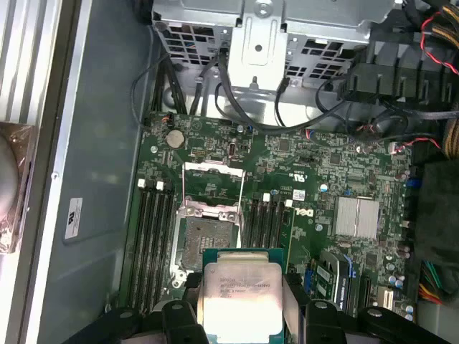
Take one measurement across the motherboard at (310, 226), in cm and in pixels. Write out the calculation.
True size ≈ 30.7 cm
Edge pixels: (130, 210), (409, 236)
Size in the image = √((409 − 130)² + (236 − 210)²) = 280 px
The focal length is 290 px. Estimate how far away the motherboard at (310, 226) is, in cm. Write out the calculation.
Distance from the camera = focal length × true size ÷ size in the image = 290 × 30.7 ÷ 280 = 31.8 cm
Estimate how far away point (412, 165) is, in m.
0.312
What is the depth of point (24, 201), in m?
0.346
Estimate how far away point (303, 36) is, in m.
0.249
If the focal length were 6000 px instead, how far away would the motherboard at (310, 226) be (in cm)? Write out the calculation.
Distance from the camera = focal length × true size ÷ size in the image = 6000 × 30.7 ÷ 280 = 657.9 cm
